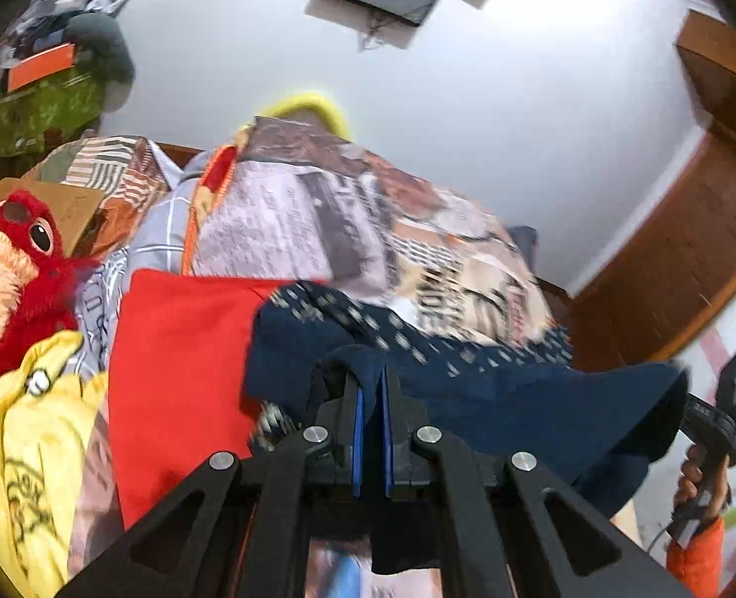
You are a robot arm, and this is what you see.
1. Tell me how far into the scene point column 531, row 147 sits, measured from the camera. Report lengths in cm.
116.5 cm
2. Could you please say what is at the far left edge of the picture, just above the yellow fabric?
It is a fluffy red plush toy with a big round eye.
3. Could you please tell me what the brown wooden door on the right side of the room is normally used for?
A door is normally used for entering or leaving a room and for closing it off.
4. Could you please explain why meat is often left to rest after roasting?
Resting lets the juices settle back through the meat, so less is lost when it is carved.
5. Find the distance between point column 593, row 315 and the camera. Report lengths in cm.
169.8 cm
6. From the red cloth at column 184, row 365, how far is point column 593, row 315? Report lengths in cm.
227.4 cm
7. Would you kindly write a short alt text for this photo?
A black robotic gripper holds dark navy patterned fabric over a messy pile of colorful cloth in a room with pale walls.
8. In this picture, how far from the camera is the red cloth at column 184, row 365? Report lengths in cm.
22.5 cm
